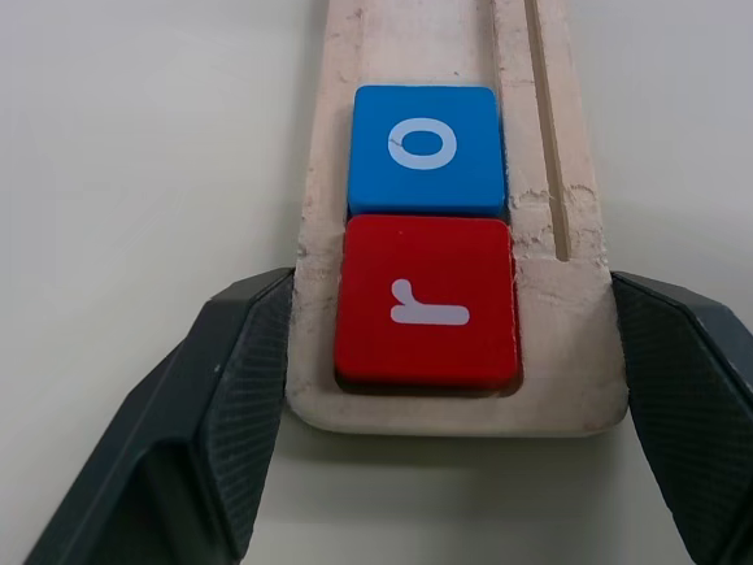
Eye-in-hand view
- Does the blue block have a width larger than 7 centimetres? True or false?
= False
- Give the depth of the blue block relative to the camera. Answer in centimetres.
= 10.5
